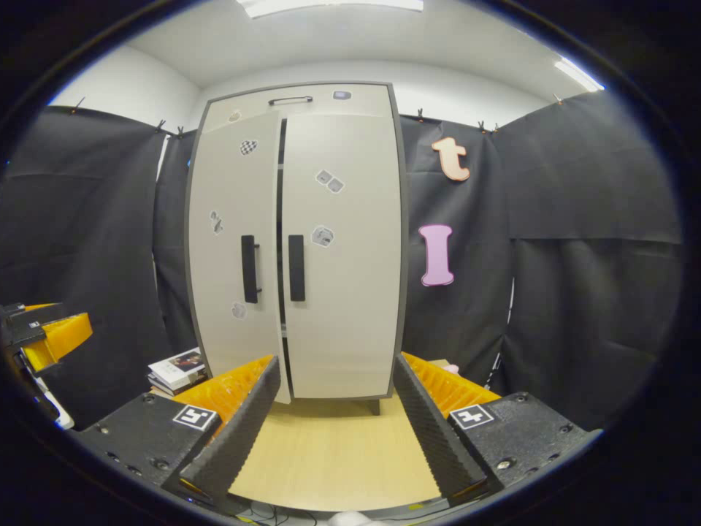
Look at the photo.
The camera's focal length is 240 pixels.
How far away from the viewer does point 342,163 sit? Depth: 43.6 cm.
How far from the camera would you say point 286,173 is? Looks like 42.1 cm.
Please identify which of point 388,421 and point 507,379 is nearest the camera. Point 388,421 is closer.
